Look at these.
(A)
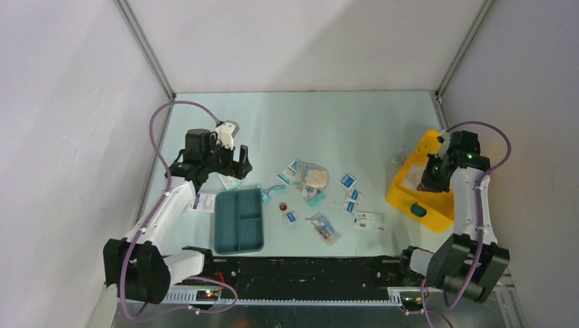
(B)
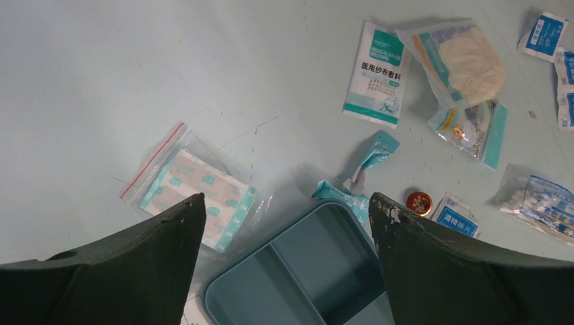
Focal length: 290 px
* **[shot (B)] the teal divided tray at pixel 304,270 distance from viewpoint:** 288 millimetres.
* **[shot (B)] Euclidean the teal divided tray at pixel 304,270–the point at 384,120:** 174 millimetres.
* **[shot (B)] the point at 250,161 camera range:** 286 millimetres.
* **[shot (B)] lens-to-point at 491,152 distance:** 315 millimetres.
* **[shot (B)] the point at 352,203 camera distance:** 285 millimetres.
